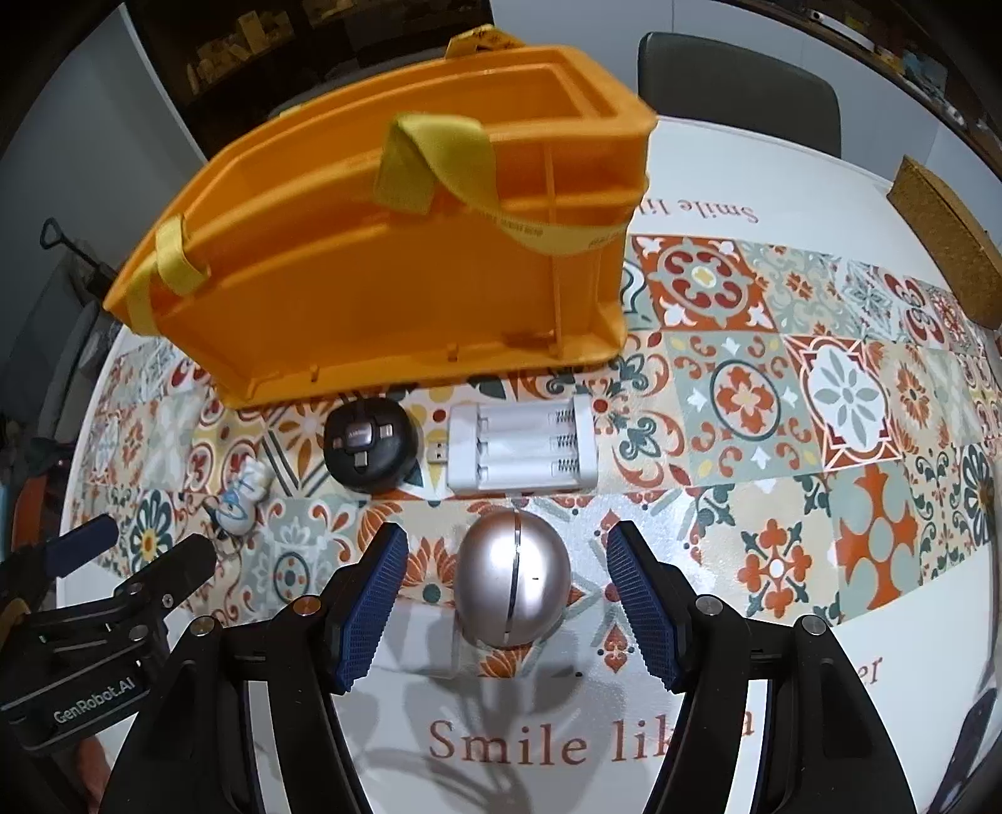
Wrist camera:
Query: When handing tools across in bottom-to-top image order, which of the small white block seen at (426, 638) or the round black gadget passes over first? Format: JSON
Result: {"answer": "the small white block"}
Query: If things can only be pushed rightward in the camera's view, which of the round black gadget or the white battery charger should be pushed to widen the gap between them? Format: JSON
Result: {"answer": "the white battery charger"}
